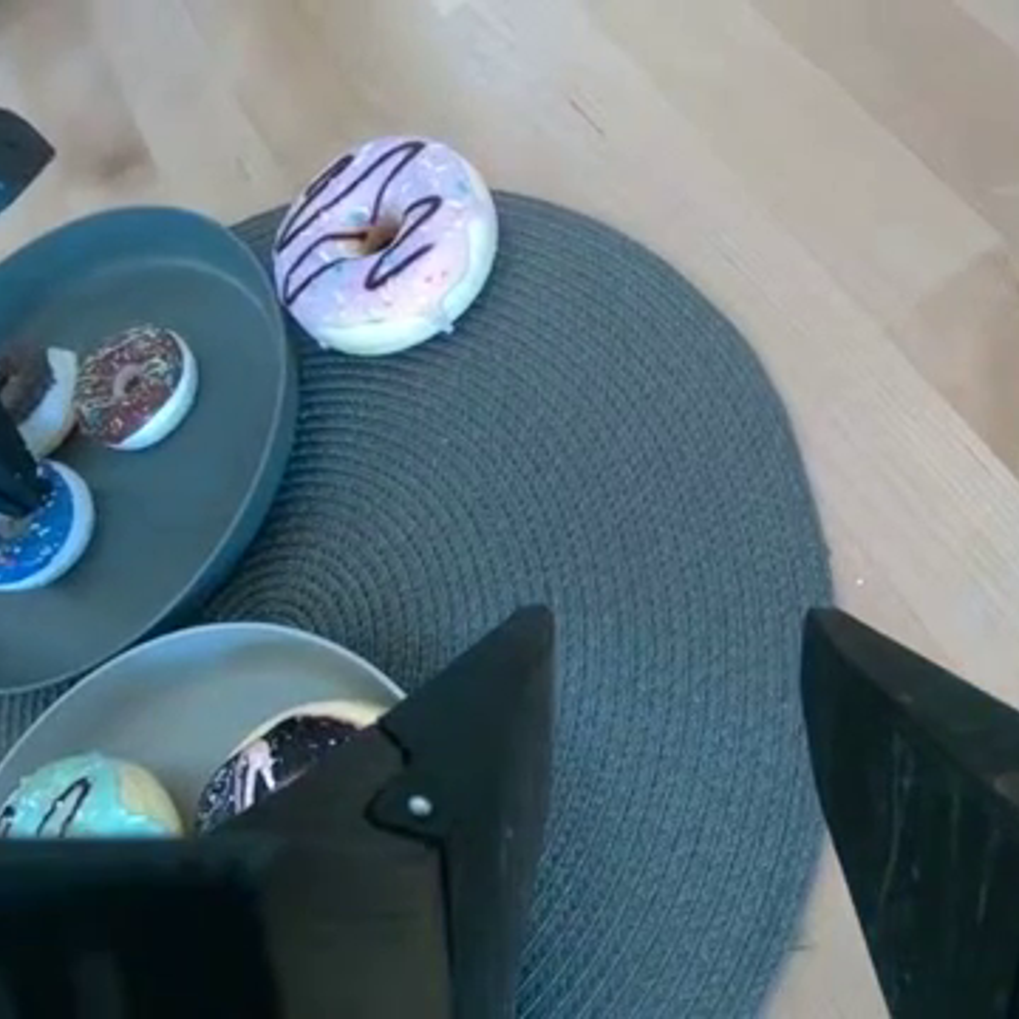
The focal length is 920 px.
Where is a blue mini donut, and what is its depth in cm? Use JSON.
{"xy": [18, 553], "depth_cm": 33.0}
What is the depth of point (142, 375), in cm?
34.0
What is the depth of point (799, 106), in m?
0.321
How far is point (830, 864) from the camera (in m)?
0.237
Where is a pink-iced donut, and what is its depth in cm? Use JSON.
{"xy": [389, 230], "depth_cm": 31.6}
